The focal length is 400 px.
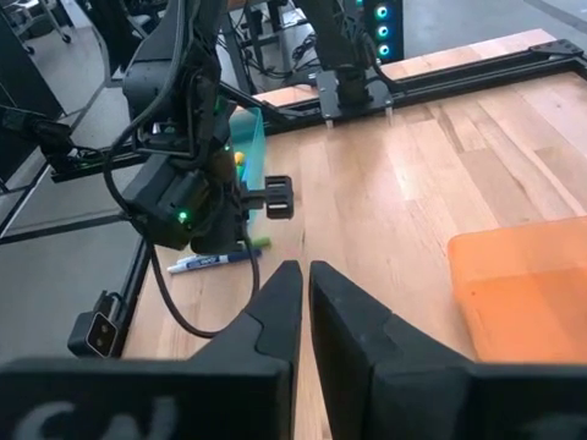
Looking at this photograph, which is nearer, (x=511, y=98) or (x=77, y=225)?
(x=511, y=98)

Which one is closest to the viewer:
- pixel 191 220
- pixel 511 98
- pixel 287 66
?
pixel 191 220

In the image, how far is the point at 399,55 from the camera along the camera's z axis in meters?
2.79

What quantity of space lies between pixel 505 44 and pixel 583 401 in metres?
0.95

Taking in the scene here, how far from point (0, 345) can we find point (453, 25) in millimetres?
3499

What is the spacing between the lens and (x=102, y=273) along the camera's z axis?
1.86 metres

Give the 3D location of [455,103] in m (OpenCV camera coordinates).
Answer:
(0.279, -0.202, 0.707)

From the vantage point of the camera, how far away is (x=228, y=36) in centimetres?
206.4

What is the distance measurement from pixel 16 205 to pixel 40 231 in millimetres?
477

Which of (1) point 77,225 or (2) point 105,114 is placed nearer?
(1) point 77,225

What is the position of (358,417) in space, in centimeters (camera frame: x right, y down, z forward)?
(1.1, 3.4, 6.9)

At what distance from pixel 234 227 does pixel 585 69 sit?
637 millimetres

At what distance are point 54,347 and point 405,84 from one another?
1.64 metres

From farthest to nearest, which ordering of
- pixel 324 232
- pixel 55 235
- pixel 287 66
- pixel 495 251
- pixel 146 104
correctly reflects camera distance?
pixel 287 66 → pixel 55 235 → pixel 324 232 → pixel 495 251 → pixel 146 104

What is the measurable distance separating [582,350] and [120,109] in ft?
11.57

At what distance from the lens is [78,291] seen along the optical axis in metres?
1.80

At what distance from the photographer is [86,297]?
176.3 cm

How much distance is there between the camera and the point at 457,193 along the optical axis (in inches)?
21.54

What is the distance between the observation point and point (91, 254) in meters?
2.00

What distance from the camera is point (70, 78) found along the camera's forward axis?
3986mm

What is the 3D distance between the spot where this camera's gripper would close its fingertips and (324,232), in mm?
440

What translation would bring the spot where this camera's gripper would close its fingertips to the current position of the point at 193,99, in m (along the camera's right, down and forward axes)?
(-0.090, -0.122, 0.227)

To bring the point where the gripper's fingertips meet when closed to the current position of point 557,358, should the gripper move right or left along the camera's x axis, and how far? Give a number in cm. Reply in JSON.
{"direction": "right", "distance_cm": 23.1}

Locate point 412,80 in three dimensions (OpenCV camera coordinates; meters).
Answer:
(0.222, -0.263, 0.765)

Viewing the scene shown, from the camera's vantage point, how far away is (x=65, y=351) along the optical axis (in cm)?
154.3

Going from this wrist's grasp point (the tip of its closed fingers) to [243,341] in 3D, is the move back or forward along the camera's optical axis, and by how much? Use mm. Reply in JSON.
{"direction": "back", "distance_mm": 46}
